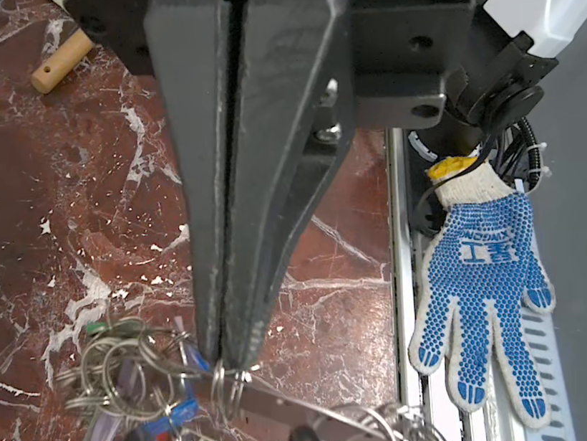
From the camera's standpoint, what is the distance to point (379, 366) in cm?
41.2

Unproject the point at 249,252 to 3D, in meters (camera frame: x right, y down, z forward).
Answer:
(-0.010, 0.006, 0.106)

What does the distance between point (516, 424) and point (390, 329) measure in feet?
0.356

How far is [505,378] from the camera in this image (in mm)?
419

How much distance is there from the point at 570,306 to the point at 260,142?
17.46 inches

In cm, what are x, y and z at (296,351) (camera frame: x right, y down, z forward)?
(-0.1, 9.7, 40.3)

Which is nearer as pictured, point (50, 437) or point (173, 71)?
point (173, 71)

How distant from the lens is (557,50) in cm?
37.8

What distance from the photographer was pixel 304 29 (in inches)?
3.95

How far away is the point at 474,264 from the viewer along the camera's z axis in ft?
1.495

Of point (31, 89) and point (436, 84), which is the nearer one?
point (436, 84)

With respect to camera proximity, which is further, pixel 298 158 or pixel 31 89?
pixel 31 89

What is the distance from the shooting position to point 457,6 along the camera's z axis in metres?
0.118

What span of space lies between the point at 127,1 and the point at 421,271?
378mm

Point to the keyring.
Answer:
[312, 419]

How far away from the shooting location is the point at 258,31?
0.102m

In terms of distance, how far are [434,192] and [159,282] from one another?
0.864ft

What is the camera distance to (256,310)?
11.1 centimetres
